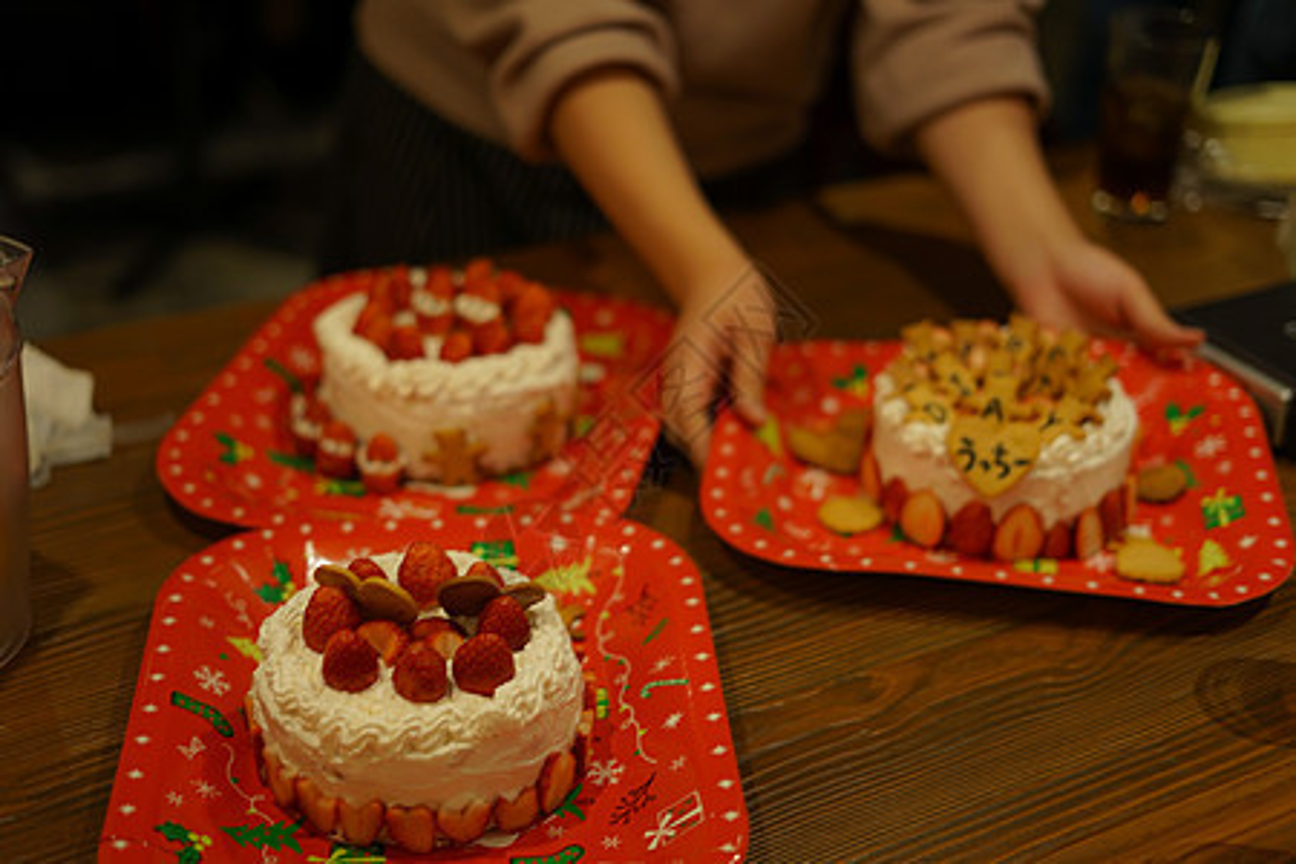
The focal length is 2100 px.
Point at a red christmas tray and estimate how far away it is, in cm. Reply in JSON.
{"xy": [283, 485], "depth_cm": 116.1}
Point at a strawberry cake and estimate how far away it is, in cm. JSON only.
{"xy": [419, 701], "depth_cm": 90.7}
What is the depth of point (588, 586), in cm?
105.3
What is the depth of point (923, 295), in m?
1.385
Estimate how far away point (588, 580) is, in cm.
105.5
